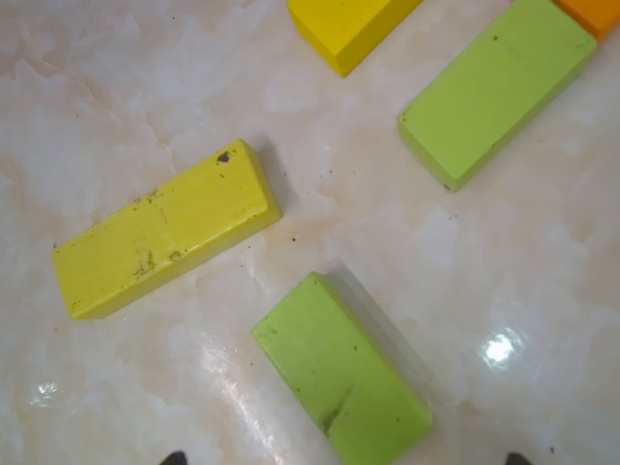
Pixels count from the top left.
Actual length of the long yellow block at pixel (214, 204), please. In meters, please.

0.090 meters

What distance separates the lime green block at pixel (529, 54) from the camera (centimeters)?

12.3 centimeters

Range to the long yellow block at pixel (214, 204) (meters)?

0.139 meters

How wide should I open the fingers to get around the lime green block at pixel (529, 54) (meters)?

0.031 meters

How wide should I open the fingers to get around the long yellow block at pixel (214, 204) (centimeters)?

3.1 centimeters

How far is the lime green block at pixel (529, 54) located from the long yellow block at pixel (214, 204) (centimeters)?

11.8 centimeters

